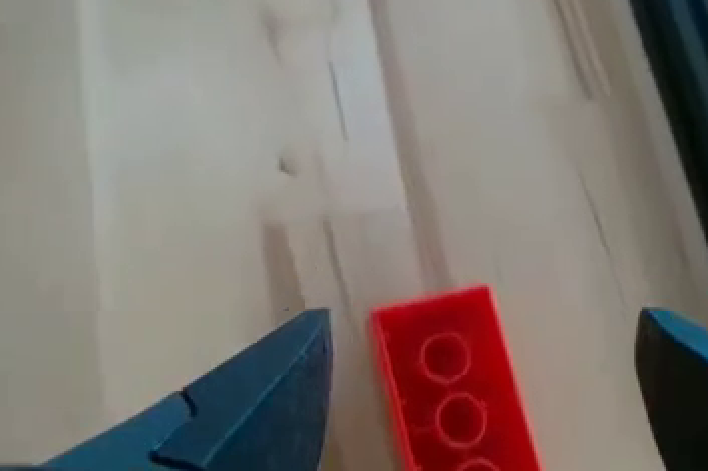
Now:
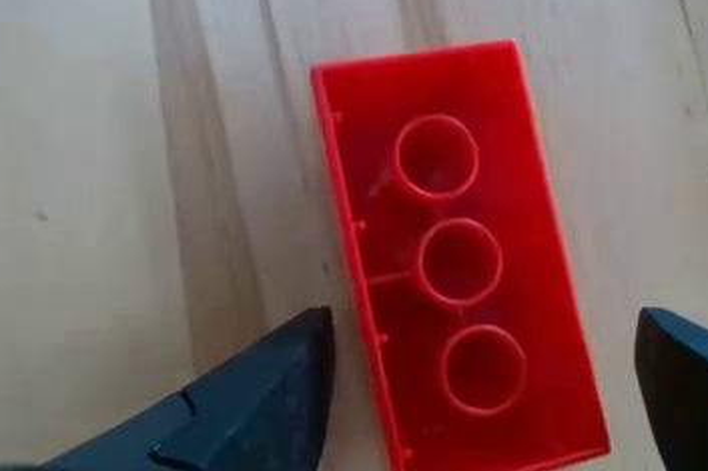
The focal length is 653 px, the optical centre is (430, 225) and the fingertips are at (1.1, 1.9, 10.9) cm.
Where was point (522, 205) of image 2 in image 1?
[498, 385]
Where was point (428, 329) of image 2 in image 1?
[446, 464]
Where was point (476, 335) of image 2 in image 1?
[474, 466]
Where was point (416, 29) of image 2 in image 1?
[429, 266]
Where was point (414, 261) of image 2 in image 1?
[434, 419]
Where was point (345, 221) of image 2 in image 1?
[393, 396]
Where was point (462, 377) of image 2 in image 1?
out of view
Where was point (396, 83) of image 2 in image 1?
[420, 314]
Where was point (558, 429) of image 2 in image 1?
out of view
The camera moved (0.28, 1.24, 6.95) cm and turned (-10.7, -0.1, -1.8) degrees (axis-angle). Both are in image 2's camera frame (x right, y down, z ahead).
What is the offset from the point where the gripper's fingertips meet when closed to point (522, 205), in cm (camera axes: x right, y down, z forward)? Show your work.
In image 1: (498, 385)
Lens distortion: small
Without the rotation = (498, 385) rotated by (10.7, 0.1, 1.8) degrees = (494, 262)
Parallax in y = 262 − 205 = 57 px
Pixels from centre = 262 − 225 = 37 px
Depth = (focal length × move down − pixels from centre × move ahead) ÷ parallax = (653 × 1.24 − 37 × 6.95) ÷ 57 = (809.72 − 257.15) ÷ 57 = 552.57 ÷ 57 = 9.7 cm
Right of the camera = (x − centre x) × depth ÷ focal length = (522 − 430) × 9.7 ÷ 653 = 1.4 cm
Down from the camera = (y − centre y) × depth ÷ focal length = (205 − 225) × 9.7 ÷ 653 = -0.3 cm
Offset = (right, down, depth) − fingertips = (1.4, -0.3, 9.7) − (1.1, 1.9, 10.9) = (0.3, -2.2, -1.2) cm
Is that point where the fingertips would close? no
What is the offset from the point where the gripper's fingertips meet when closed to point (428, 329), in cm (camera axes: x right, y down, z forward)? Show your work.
In image 1: (446, 464)
Lens distortion: small, but there's too little parallax to triangulate reliably
Depth ≈ 9.4 cm
Right of the camera = (x − centre x) × depth ÷ focal length = (428 − 430) × 9.4 ÷ 653 = 0.0 cm
Down from the camera = (y − centre y) × depth ÷ focal length = (329 − 225) × 9.4 ÷ 653 = 1.5 cm
Offset = (right, down, depth) − fingertips = (0.0, 1.5, 9.4) − (1.1, 1.9, 10.9) = (-1.1, -0.4, -1.5) cm
Is that point where the fingertips would close? yes
